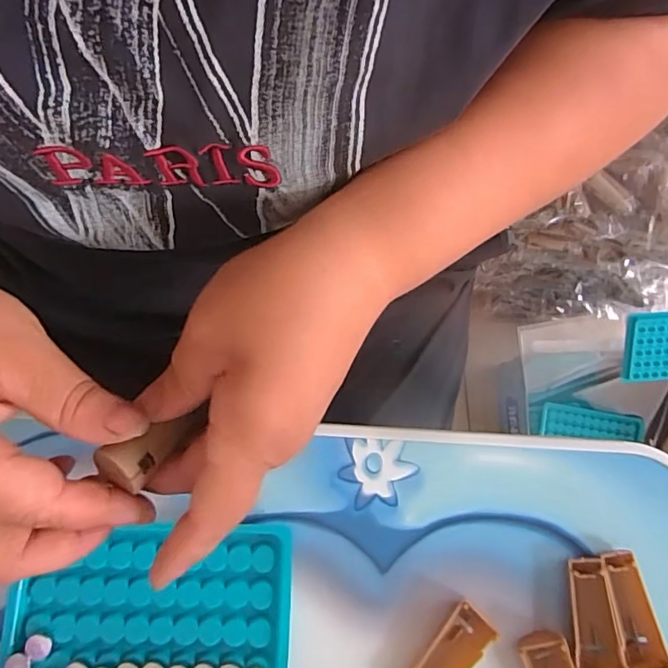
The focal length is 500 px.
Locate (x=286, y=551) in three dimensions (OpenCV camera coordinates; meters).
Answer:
(-0.022, 0.103, 0.252)

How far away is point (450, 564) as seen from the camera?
0.833ft

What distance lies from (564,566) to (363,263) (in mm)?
184

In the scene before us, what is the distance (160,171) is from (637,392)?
711mm

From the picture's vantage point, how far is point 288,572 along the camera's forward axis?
0.251 meters

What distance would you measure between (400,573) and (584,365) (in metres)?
0.495

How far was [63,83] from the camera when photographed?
15.7cm

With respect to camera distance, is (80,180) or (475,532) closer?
(80,180)

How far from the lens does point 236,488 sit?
0.604 feet

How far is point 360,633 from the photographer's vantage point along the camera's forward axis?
0.250m

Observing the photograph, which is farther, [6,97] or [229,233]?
[229,233]

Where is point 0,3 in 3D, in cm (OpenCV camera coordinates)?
(-9.8, -9.7, 14.2)

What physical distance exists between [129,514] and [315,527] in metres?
0.091

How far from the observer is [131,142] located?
174 mm

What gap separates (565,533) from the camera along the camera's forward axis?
256mm

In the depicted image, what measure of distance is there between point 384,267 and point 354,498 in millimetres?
130

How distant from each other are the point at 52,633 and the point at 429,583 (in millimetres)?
178

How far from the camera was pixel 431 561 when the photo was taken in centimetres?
25.4

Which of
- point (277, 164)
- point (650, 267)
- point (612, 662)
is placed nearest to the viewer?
point (277, 164)

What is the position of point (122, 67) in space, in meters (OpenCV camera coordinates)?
(-0.066, -0.084, 0.152)

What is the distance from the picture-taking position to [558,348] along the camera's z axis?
673 mm

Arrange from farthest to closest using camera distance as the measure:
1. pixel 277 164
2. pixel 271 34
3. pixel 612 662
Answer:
pixel 612 662 > pixel 277 164 > pixel 271 34
